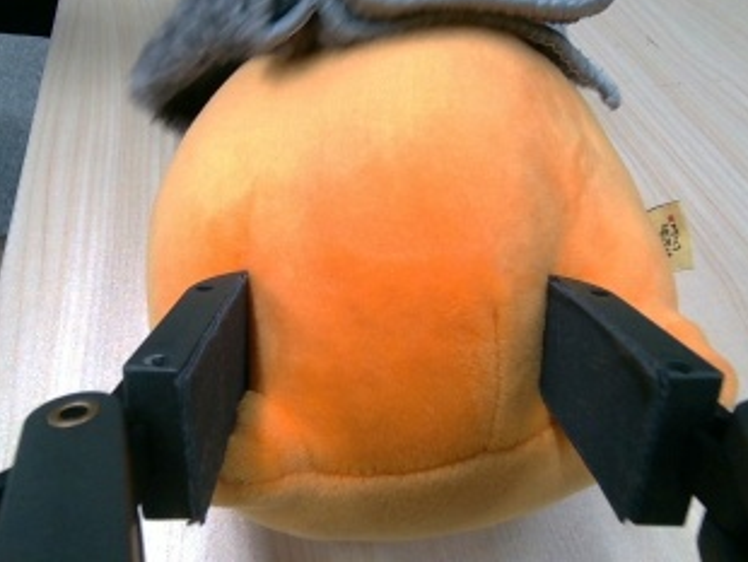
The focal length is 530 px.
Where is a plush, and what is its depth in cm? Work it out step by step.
Position in the image: (396, 174)
Endpoints: (422, 24), (453, 532)
Span in the image = √((453 - 422)² + (532 - 24)²) = 509 px
True span ≈ 8.9 cm
Distance = focal length · true span / span in the image = 530 · 8.9 / 509 = 9.3 cm
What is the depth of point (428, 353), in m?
0.084
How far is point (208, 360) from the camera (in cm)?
7.1
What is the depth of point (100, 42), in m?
0.276
